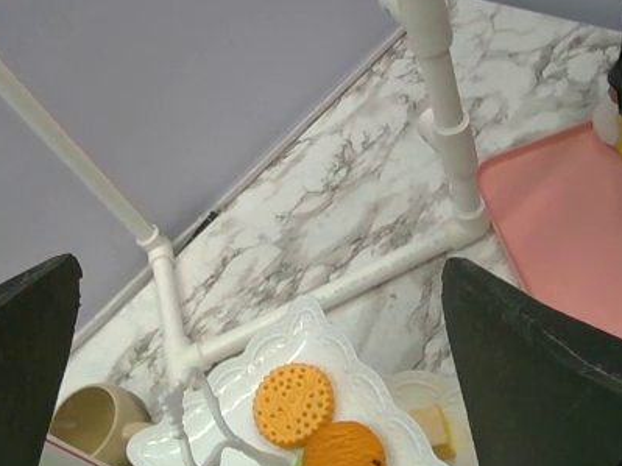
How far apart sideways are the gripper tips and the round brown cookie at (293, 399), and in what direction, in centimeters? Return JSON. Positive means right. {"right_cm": 1}
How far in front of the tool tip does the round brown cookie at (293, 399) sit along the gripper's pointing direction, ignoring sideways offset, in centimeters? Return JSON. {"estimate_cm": 5}
